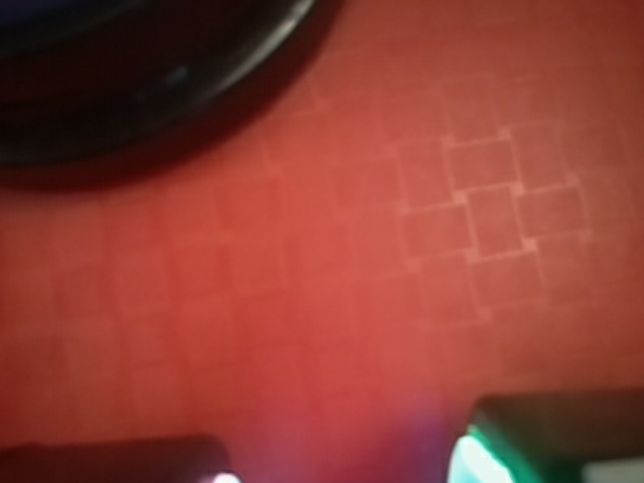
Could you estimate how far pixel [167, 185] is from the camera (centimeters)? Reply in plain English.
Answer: Along the camera's viewing axis, pixel [167, 185] is 8 centimeters out.
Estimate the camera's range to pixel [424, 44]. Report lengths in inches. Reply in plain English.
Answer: The distance between the lens and pixel [424, 44] is 3 inches.
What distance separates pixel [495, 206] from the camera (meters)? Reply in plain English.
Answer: In camera coordinates, pixel [495, 206] has a depth of 0.08 meters.
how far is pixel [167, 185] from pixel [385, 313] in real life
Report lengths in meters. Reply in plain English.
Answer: A straight line from pixel [385, 313] to pixel [167, 185] would be 0.03 meters long.
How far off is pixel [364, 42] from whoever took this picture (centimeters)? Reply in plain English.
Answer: Along the camera's viewing axis, pixel [364, 42] is 8 centimeters out.
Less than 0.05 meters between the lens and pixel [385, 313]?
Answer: No
